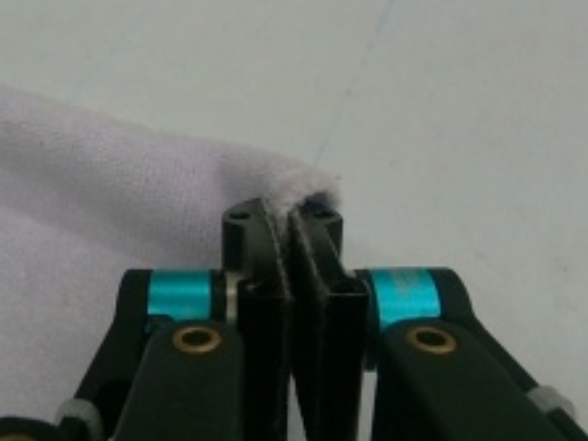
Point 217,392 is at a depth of 6.0cm.
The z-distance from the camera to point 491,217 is 14.5cm.
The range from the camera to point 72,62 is 16.5cm.
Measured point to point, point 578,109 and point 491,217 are 5.0cm apart.
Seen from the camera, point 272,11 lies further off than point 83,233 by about 6.0cm.
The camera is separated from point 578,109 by 17.0cm.
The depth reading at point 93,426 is 6.2cm.
